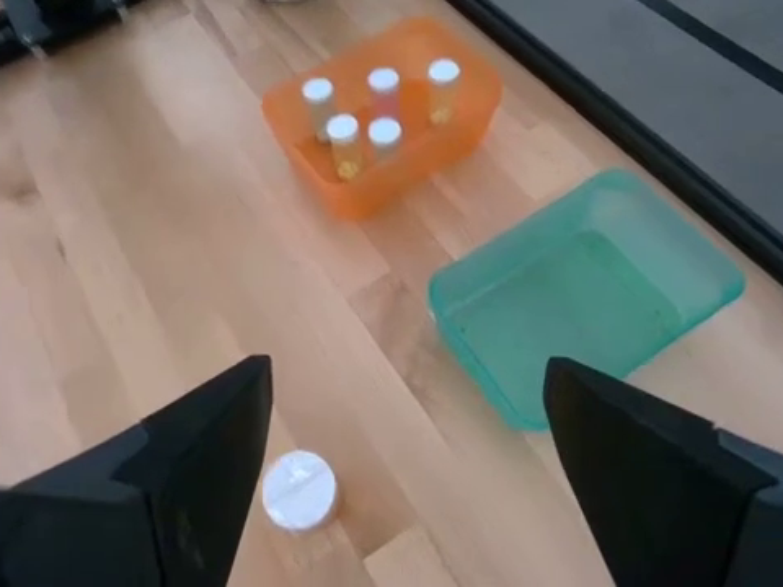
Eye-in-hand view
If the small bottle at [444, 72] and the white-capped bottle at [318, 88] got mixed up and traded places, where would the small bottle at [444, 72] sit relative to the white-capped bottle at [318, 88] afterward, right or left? Left.
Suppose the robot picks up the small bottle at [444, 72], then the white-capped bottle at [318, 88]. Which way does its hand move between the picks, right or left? Left.
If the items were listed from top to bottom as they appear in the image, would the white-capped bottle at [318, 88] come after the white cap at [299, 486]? No.
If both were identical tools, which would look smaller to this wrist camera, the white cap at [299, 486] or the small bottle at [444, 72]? The small bottle.
